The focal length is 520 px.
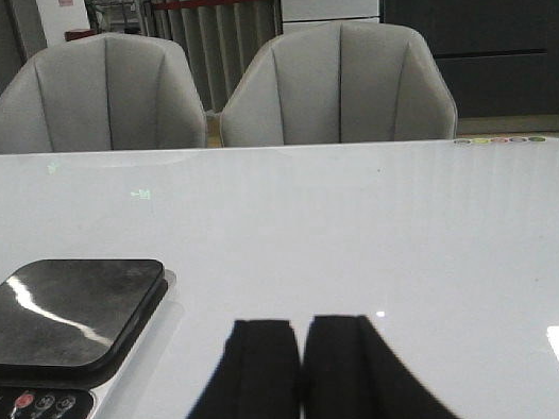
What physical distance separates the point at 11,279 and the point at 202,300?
0.545 feet

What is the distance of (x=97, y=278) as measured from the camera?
45.7 cm

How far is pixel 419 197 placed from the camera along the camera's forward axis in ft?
2.162

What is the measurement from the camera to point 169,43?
3.924ft

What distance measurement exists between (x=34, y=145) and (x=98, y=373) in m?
0.959

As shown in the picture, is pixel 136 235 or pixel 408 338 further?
pixel 136 235

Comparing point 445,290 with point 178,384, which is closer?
point 178,384

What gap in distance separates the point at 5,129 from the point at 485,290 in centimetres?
105.5

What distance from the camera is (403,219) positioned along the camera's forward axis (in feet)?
1.989

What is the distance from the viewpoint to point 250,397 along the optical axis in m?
0.090

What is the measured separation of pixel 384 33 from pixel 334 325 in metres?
1.088

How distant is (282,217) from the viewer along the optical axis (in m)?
0.637

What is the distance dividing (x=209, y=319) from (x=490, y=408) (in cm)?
23.1

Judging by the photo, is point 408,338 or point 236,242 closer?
point 408,338

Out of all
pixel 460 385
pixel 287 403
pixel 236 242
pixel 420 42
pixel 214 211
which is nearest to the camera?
pixel 287 403

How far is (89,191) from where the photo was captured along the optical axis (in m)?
0.767

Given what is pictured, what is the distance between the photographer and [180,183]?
0.771 m

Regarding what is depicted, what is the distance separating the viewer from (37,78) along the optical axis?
118.5 cm

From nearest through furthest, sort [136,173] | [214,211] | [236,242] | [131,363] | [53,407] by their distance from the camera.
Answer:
[53,407], [131,363], [236,242], [214,211], [136,173]

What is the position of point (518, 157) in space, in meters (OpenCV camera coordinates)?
(0.345, -0.075, 0.757)

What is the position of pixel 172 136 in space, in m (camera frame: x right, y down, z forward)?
(-0.233, -0.159, 1.149)

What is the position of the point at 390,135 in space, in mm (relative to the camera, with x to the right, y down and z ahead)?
(237, -158, 1115)

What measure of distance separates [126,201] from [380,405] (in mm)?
675
